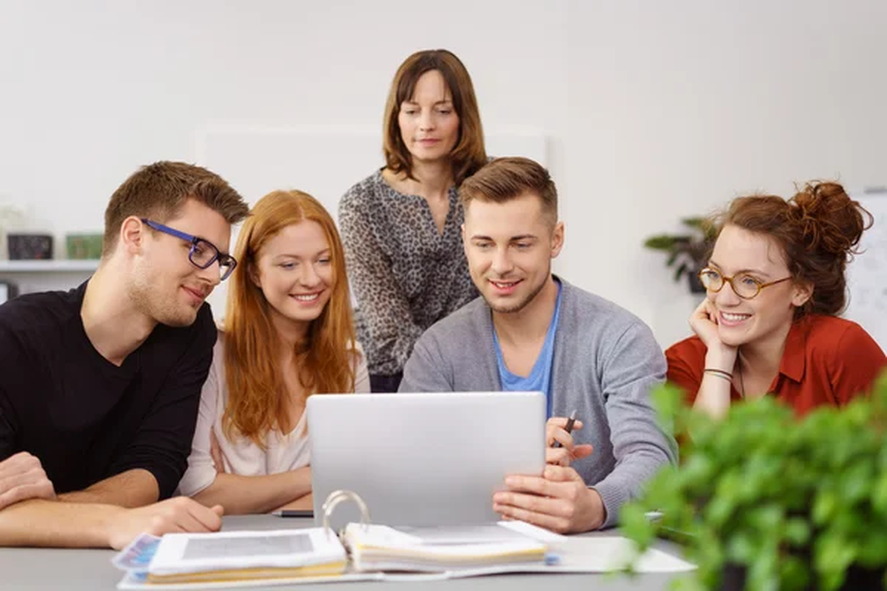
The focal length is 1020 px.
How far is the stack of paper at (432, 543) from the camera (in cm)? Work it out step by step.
Edges: (345, 546), (548, 546)
True span across the view: about 25.3 cm
Apparent span = 548 - 345 = 203 px
Depth = focal length * true span / apparent span = 1020 * 25.3 / 203 = 127.1 cm
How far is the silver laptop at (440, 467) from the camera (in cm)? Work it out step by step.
Edges: (310, 461), (545, 461)
True span across the view: about 34.7 cm
Apparent span = 545 - 310 = 235 px
Depth = focal length * true span / apparent span = 1020 * 34.7 / 235 = 150.6 cm
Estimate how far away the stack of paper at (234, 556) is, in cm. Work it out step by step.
Edges: (120, 564), (347, 553)
True span across the view: about 27.7 cm
Apparent span = sqrt((347 - 120)^2 + (564 - 553)^2) = 227 px
Depth = focal length * true span / apparent span = 1020 * 27.7 / 227 = 124.5 cm
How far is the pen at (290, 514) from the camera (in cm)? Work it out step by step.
Edges: (272, 513), (313, 513)
True span across the view: about 7.8 cm
Apparent span = 313 - 272 = 41 px
Depth = focal length * true span / apparent span = 1020 * 7.8 / 41 = 194.0 cm
